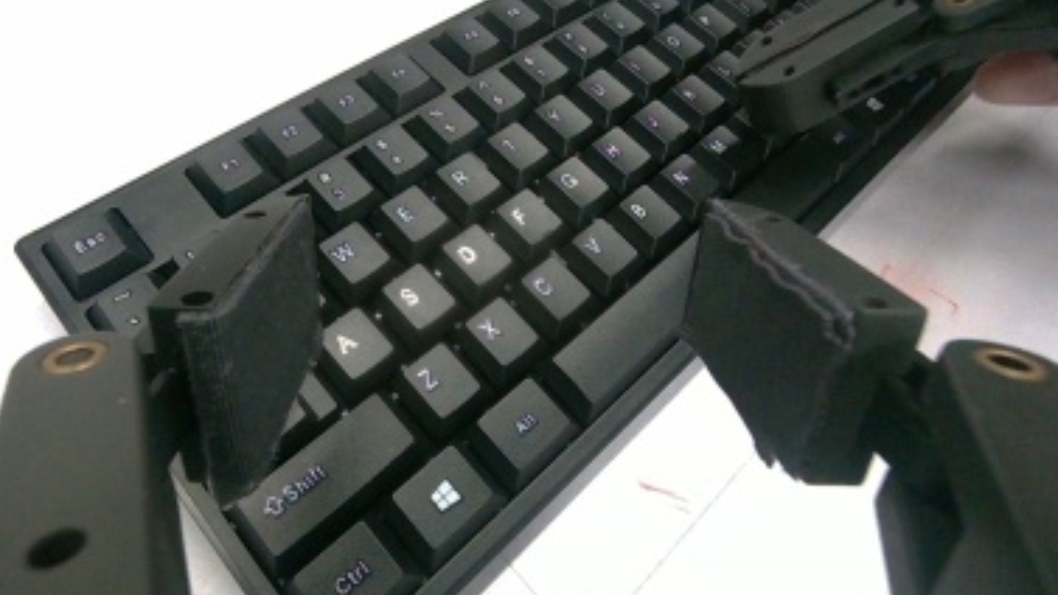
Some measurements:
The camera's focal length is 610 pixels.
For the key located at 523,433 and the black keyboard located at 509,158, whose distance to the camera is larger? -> The black keyboard.
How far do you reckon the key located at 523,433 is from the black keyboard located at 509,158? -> Around 0.076 m.
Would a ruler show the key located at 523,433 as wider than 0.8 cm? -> Yes.
